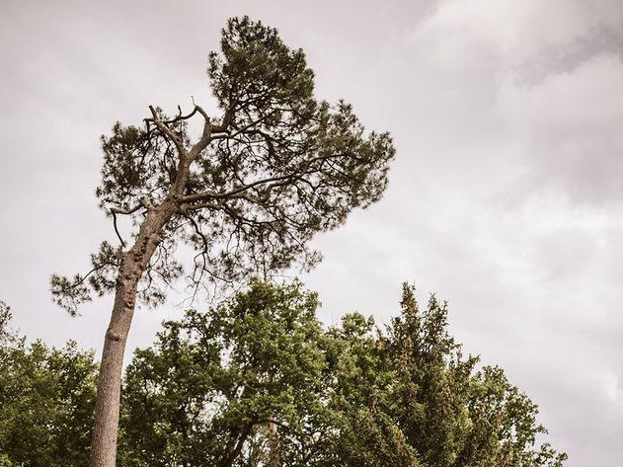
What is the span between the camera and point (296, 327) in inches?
691

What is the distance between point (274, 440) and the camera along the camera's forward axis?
17946 millimetres

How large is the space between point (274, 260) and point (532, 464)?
14.1m

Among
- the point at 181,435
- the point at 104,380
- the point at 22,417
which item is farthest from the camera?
the point at 22,417

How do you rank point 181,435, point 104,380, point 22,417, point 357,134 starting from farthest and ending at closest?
point 22,417 > point 181,435 > point 357,134 > point 104,380

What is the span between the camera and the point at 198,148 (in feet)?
42.2

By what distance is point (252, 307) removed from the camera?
1781cm

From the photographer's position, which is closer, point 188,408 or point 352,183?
point 352,183

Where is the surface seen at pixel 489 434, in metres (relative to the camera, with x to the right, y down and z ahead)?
(3.52, 3.99, 10.33)

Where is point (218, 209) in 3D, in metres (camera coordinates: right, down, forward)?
(-2.28, -0.58, 12.82)

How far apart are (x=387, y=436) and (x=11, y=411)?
1606 cm

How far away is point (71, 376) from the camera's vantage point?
19.9 meters

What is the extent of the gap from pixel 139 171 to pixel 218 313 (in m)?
6.33

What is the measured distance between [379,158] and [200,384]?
351 inches

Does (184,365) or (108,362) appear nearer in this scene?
(108,362)

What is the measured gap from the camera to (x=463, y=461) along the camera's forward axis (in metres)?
10.2

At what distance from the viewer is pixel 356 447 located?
10.9 meters

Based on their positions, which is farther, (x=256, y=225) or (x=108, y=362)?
(x=256, y=225)

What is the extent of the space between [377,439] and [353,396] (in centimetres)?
540

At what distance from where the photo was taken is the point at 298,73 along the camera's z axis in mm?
12667

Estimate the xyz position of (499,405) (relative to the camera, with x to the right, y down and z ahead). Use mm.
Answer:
(7689, 7040, 21393)

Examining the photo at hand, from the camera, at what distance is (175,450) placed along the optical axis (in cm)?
1544

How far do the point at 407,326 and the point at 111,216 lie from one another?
740 cm
